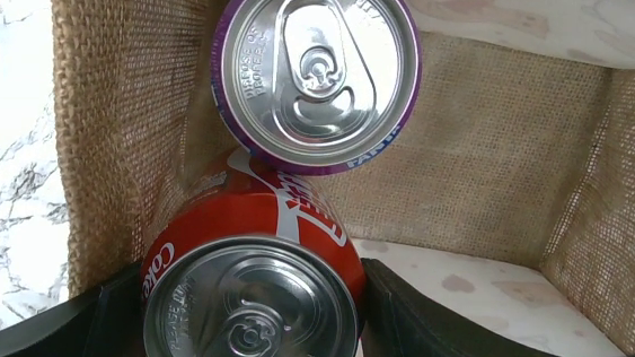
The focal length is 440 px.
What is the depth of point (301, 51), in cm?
11.3
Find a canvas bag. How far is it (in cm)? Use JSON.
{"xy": [508, 167], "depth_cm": 24.2}
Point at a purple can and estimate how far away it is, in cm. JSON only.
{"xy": [317, 61], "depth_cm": 11.3}
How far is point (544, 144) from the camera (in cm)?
23.6
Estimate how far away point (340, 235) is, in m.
0.121
